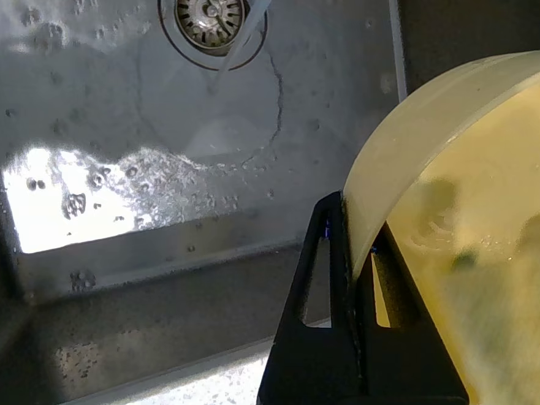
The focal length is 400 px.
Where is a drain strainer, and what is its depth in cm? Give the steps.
Location: (209, 19)
Opposite edges: (179, 27), (239, 27)
Size in pixels = 239 - 179 = 60 px
Actual size ~ 6.5 cm
Distance from the camera = focal length * actual size / size in pixels = 400 * 6.5 / 60 = 43.3 cm
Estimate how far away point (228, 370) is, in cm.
25.8
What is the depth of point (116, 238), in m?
0.41
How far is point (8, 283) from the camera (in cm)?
36.8
